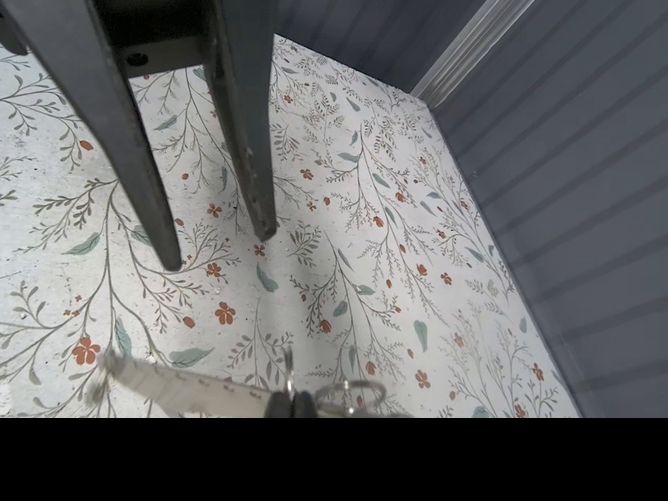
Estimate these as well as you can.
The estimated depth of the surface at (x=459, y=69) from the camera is 73.6 centimetres.
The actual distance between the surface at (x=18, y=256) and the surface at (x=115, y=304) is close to 6.8 centimetres.
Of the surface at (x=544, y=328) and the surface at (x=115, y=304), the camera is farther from the surface at (x=544, y=328).
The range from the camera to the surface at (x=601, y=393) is 47.6 centimetres.
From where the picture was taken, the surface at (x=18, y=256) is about 20.9 centimetres away.
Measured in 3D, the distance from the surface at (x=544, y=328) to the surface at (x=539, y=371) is 10.1 centimetres.
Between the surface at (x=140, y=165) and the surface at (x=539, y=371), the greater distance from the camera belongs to the surface at (x=539, y=371).
